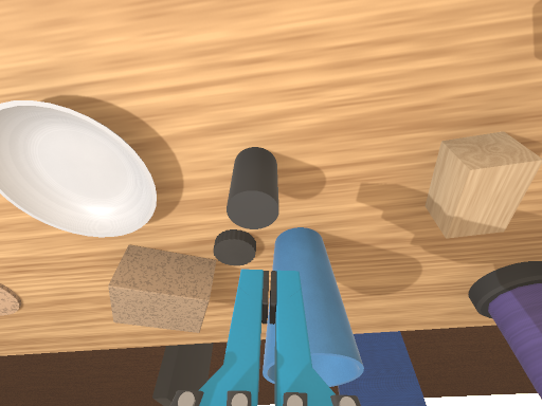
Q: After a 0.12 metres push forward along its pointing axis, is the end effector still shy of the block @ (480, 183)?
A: no
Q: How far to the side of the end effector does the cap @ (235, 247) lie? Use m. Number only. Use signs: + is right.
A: -0.033
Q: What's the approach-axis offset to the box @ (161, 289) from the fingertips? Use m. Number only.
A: 0.064
